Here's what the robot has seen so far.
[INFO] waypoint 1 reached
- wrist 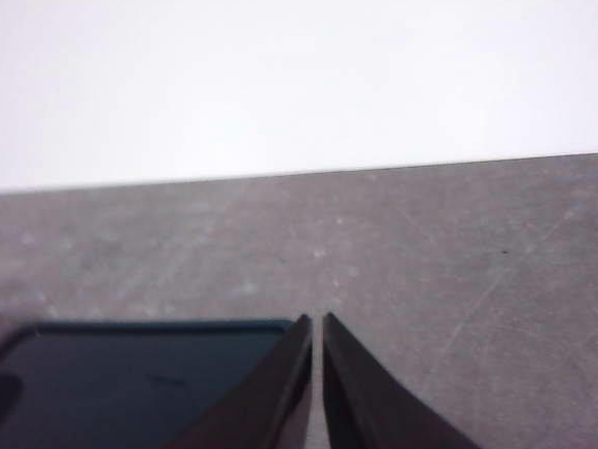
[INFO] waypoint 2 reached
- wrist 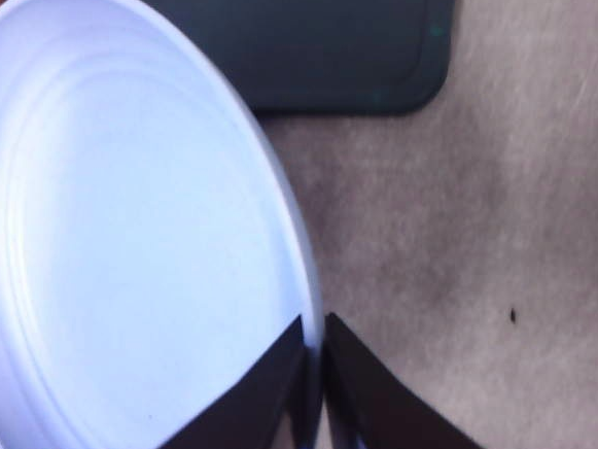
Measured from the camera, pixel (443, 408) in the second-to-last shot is 29 centimeters away.
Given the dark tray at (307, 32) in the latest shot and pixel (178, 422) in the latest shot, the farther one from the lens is the dark tray at (307, 32) in the latest shot.
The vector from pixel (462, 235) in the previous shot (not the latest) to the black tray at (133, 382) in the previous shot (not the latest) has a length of 35 centimeters.
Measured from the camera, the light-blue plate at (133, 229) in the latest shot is 17 centimeters away.
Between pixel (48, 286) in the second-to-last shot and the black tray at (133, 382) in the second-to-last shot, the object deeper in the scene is pixel (48, 286) in the second-to-last shot.
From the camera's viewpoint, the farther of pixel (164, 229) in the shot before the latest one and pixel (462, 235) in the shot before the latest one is pixel (164, 229) in the shot before the latest one.
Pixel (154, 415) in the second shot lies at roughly 18 centimeters from the camera.
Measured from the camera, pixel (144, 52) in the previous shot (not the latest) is 71 centimeters away.
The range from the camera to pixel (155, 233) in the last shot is 16 centimeters.
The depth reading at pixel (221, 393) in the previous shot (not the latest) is 32 centimeters.
